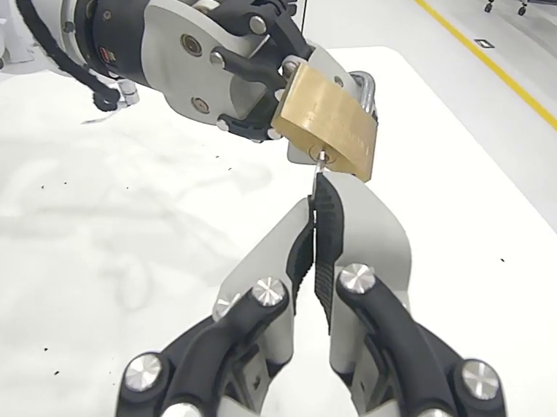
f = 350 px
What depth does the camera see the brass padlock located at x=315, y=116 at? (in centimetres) 16 cm
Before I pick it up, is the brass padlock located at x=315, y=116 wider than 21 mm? yes
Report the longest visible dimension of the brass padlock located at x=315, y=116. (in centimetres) 5 cm
